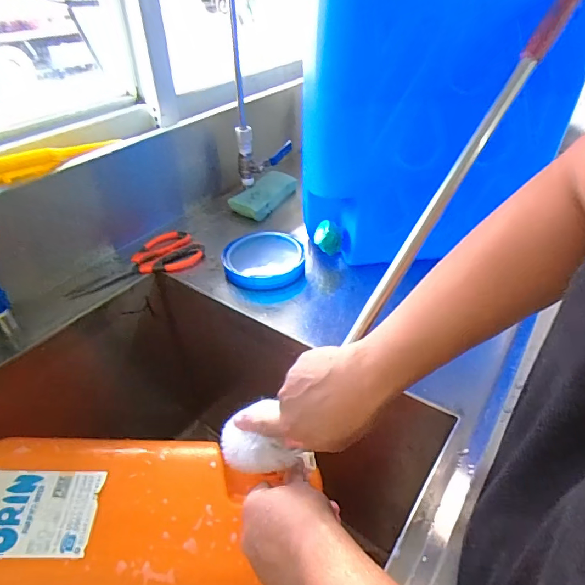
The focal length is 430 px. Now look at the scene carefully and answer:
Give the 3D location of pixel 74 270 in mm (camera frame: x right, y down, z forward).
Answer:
(-308, -31, 602)

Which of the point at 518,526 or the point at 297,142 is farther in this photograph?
the point at 297,142

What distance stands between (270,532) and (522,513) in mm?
204

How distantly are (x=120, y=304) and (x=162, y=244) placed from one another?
0.124 m

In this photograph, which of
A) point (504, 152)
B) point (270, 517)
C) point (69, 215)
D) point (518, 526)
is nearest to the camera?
point (518, 526)

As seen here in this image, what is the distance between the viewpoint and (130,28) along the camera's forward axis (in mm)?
663

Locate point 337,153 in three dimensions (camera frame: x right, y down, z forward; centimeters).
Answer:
(5.5, -17.2, 52.7)

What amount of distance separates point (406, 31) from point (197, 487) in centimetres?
51.4

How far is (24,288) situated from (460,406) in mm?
542

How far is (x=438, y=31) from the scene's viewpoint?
0.453 m

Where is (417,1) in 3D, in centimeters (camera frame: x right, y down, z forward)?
(12.8, -29.8, 43.5)

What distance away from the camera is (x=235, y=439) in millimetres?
435

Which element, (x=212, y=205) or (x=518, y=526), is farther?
(x=212, y=205)

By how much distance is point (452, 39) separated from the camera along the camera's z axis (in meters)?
0.459

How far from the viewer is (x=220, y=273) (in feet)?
2.099

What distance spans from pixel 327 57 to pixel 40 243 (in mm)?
429

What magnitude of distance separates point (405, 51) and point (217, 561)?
1.774 feet

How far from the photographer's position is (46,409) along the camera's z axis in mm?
774

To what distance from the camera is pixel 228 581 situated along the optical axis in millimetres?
374

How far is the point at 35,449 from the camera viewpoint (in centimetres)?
43.4

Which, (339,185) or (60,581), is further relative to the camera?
(339,185)

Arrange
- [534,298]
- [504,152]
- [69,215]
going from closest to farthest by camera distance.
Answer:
[534,298] < [504,152] < [69,215]

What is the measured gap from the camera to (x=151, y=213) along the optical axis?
706mm
